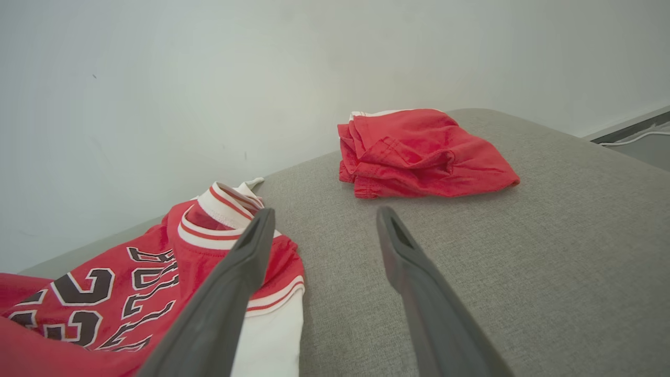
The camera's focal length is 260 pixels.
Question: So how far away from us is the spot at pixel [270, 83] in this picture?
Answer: Approximately 19.1in

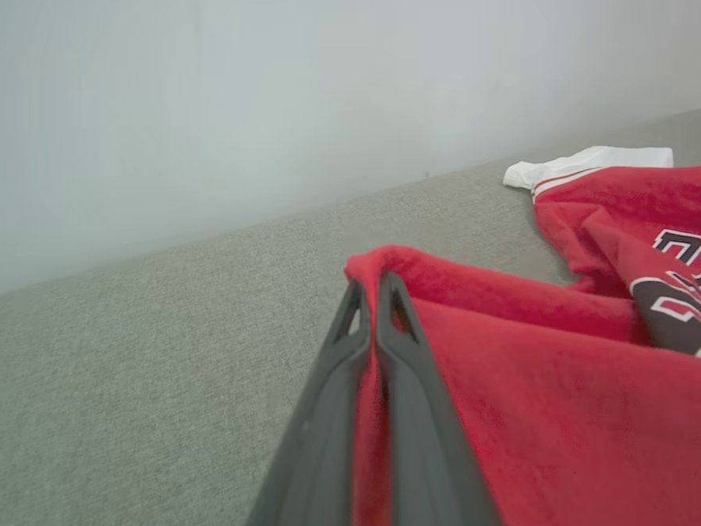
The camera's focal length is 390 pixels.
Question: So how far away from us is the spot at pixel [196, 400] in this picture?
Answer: Approximately 7.2in

